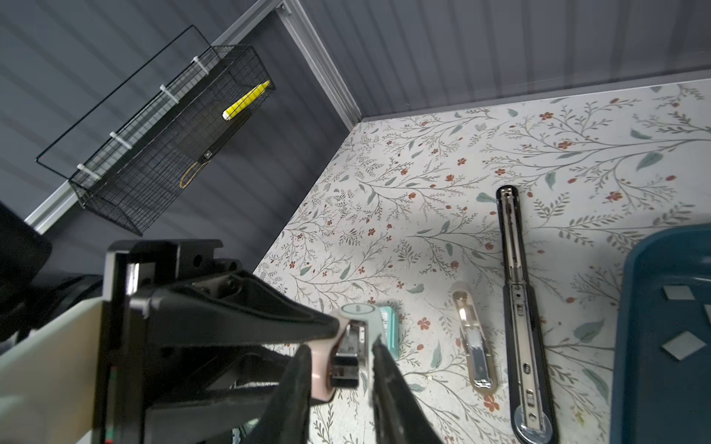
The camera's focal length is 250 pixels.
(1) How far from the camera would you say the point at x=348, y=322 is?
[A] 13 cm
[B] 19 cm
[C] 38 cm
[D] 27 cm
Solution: [A]
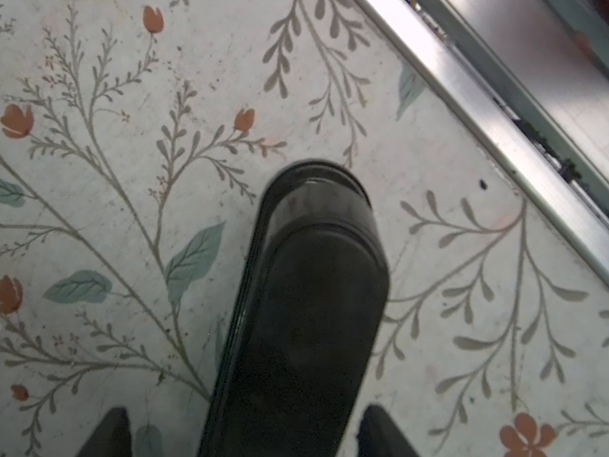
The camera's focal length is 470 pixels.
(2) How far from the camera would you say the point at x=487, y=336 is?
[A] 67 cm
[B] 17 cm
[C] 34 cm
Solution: [B]
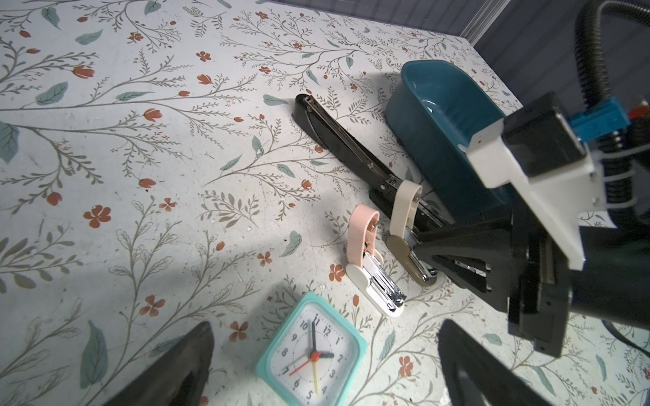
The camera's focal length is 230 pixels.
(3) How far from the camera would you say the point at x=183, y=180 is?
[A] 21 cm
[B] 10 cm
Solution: [A]
